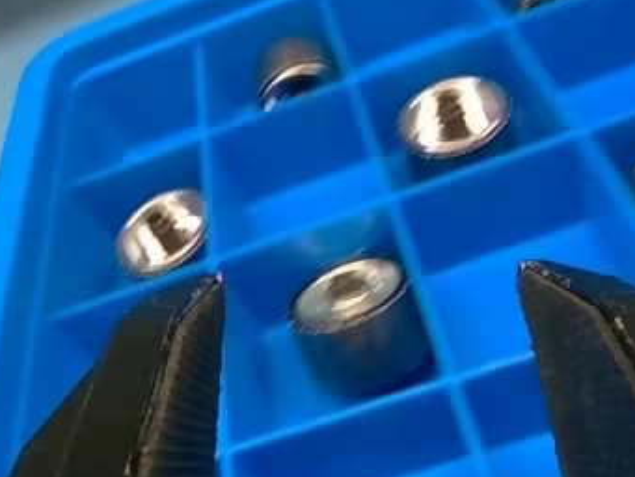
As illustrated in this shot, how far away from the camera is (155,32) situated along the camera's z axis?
28.4cm

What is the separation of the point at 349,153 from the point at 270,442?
117mm

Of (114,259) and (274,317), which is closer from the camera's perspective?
(274,317)

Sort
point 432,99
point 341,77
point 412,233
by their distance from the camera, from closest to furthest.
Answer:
point 412,233 → point 432,99 → point 341,77

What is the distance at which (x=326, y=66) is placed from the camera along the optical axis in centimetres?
26.4

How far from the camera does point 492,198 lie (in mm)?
203

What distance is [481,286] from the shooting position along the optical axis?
8.36 inches

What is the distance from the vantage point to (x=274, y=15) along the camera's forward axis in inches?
10.92

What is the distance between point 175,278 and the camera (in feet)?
0.701

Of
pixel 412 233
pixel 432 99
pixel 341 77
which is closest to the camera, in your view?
pixel 412 233

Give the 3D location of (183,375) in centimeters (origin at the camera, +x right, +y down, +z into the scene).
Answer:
(-1.4, 1.5, 7.9)

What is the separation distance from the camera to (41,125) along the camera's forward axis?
0.815ft

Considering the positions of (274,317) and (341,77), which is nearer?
(274,317)

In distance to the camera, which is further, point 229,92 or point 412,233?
point 229,92

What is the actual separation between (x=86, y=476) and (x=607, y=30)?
0.222 meters

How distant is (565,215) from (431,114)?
51 millimetres

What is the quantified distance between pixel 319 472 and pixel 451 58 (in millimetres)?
135

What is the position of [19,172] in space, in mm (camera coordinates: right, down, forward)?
(-96, -21, 233)

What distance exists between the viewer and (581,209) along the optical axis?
0.684ft

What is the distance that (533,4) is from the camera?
0.835 ft

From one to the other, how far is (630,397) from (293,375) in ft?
0.477

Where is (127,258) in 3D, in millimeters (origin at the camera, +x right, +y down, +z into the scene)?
(-61, 7, 235)

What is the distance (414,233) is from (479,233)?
0.77 inches
